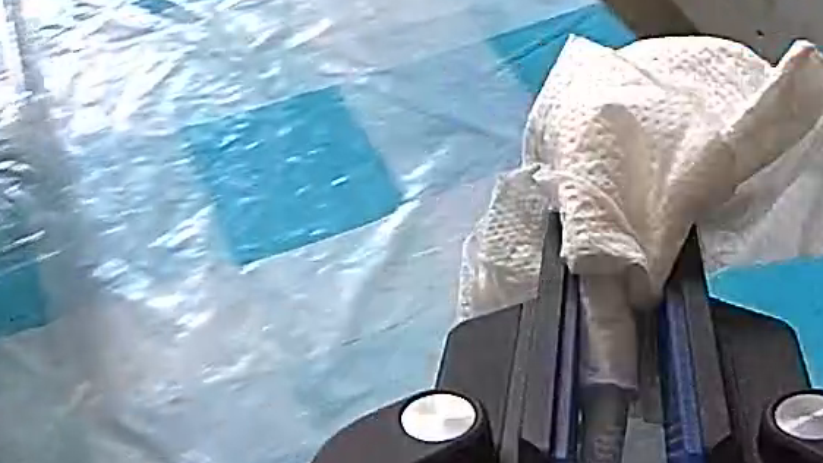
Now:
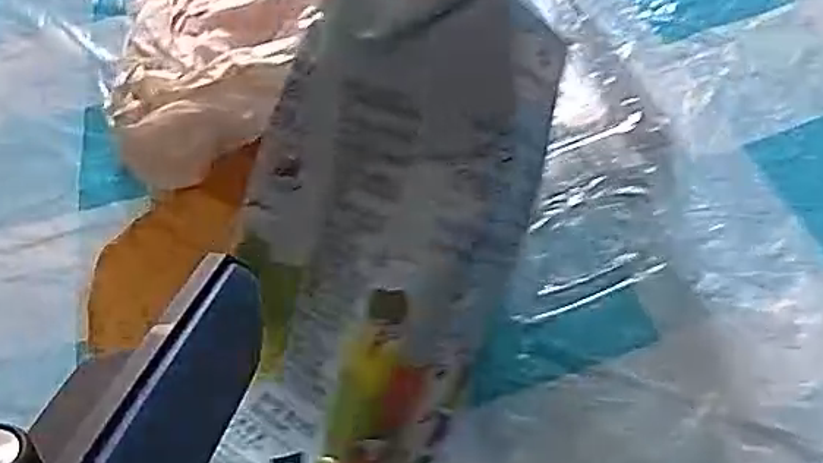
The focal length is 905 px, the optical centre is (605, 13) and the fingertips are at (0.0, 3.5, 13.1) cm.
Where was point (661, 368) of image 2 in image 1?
[52, 352]
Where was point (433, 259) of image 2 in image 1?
out of view
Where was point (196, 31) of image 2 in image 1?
out of view
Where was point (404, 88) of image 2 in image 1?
out of view
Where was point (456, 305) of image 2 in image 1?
out of view
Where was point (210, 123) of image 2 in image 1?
out of view
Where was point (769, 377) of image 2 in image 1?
[142, 374]
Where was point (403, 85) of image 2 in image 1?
out of view
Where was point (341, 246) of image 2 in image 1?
out of view
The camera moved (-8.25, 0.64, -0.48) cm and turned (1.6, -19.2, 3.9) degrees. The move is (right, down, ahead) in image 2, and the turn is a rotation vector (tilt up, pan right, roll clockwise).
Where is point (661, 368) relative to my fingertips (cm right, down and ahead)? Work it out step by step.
In image 1: (52, 352)
Lens distortion: too large to triangulate
Depth by eye ≈ 22.4 cm
Right of the camera ≈ 1.5 cm
Down from the camera ≈ 9.3 cm
From the fingertips = (right, down, depth) - fingertips = (1.5, 9.3, 22.4) - (0.0, 3.5, 13.1) = (1.5, 5.8, 9.3) cm
Between the fingers? no
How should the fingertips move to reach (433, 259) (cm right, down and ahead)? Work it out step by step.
In image 1: out of view, so can't triangulate
Depth by eye ≈ 17.5 cm
Right of the camera ≈ -3.5 cm
Down from the camera ≈ 4.9 cm
From the fingertips = (right, down, depth) - fingertips = (-3.5, 4.9, 17.5) - (0.0, 3.5, 13.1) = (-3.5, 1.4, 4.4) cm
Between the fingers? no
